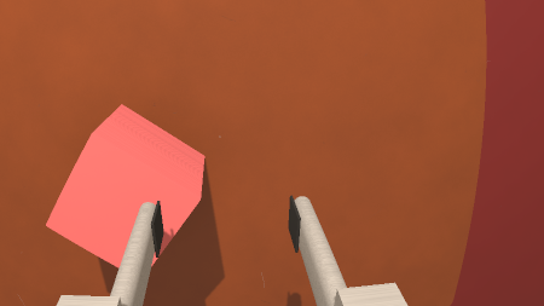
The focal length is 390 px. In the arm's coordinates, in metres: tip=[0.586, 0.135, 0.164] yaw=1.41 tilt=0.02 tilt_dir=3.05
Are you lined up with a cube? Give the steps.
Cube: pixel (125, 182)
Going straight down, the gripper lands at: (223, 156)
Error right in the picture ≈ -0.046 m
Error up in the picture ≈ 0.011 m (measured parallel to the ground, though from here the point appears below the landing spot)
Picture right, in the arm's axes = (cos(yaw), sin(yaw)) = (cos(1.41), sin(1.41)) = (0.160, 0.987)
Picture up, in the arm's axes = (-sin(yaw), cos(yaw)) = (-0.987, 0.160)
Move = error right · picture right + error up · picture up = -0.046 · (0.160, 0.987) + 0.011 · (-0.987, 0.160) = (-0.018, -0.044) m
Target = tip + move = (0.586, 0.135) + (-0.018, -0.044) = (0.568, 0.091) m
Distance to move = √((-0.018)² + (-0.044)²) = 0.048 m
Lined up (within 0.02 m)? 0.048 ≥ 0.02, so no
